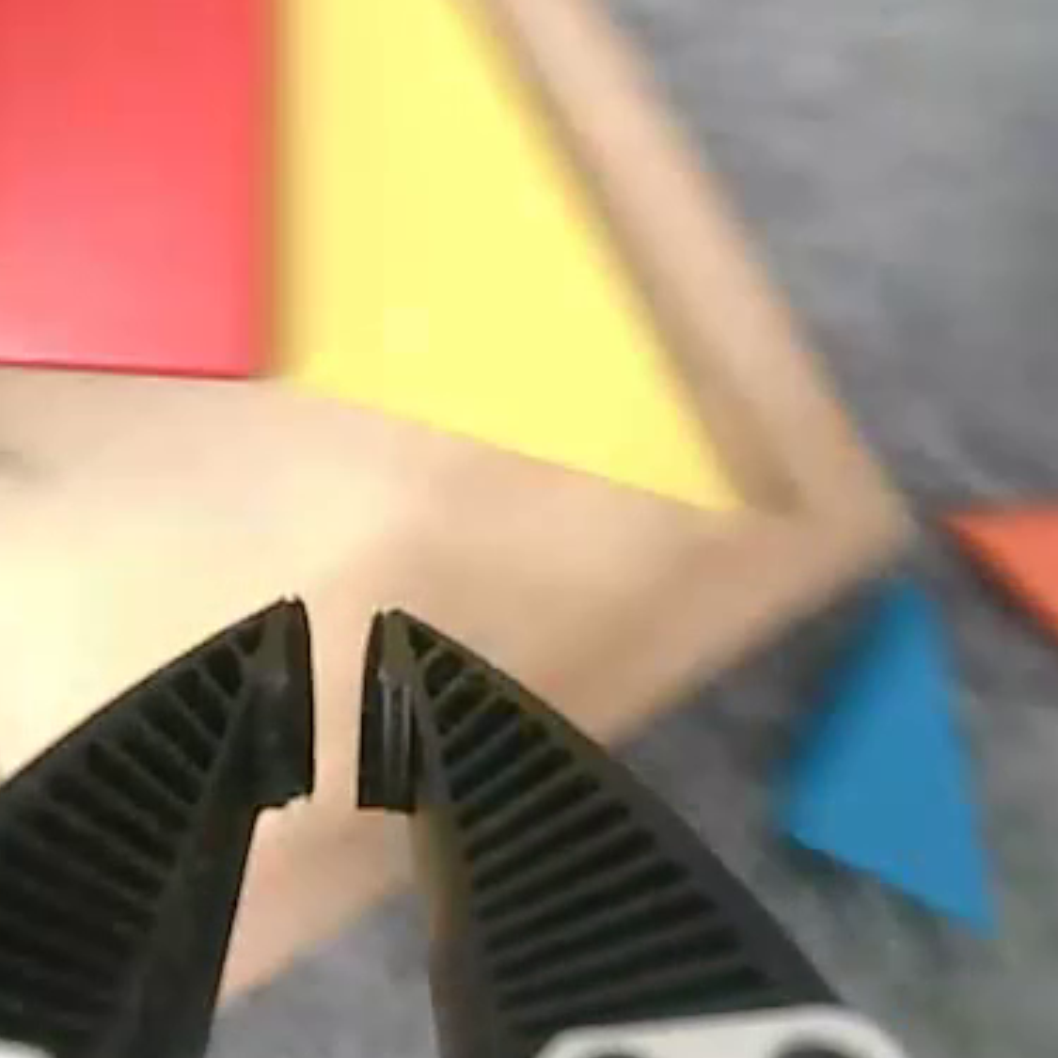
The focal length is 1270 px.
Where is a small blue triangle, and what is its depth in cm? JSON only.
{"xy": [892, 754], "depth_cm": 16.0}
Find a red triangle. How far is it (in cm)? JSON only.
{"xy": [49, 162], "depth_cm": 13.8}
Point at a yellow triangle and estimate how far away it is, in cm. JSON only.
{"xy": [441, 246], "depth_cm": 14.5}
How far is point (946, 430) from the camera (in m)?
0.167
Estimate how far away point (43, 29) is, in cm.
13.8
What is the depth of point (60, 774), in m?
0.099
